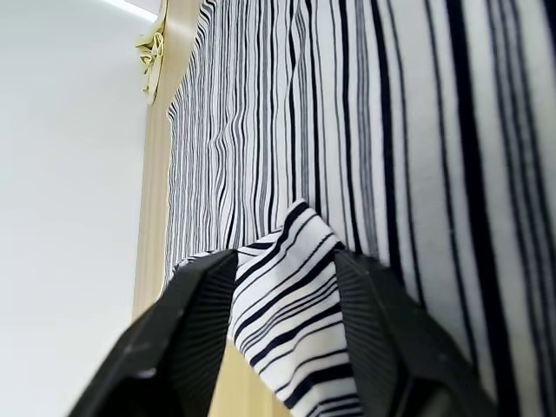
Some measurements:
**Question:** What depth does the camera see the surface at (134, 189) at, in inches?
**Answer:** 27.5 inches.

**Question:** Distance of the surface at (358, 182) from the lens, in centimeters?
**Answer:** 10.3 centimeters.

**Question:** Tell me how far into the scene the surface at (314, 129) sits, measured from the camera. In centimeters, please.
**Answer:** 12.9 centimeters.

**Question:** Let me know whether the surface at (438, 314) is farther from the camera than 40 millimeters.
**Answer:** Yes.

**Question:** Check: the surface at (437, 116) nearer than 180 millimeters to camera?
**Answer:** Yes.

